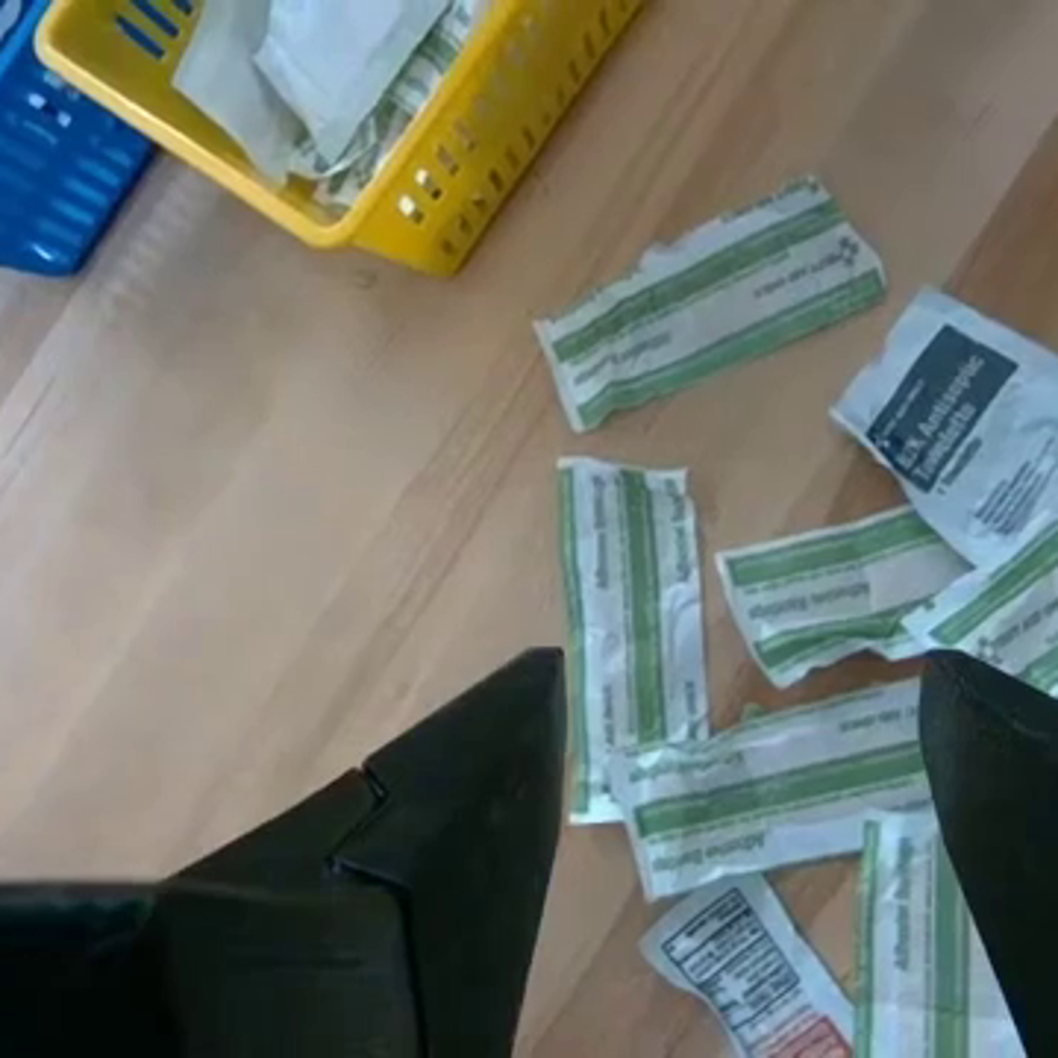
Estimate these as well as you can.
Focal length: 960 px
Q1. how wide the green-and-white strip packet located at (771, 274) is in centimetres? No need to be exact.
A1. Around 3 cm

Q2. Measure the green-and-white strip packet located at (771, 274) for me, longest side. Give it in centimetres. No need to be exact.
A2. Around 8 cm

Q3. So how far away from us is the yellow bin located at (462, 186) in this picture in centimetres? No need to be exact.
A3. Around 23 cm

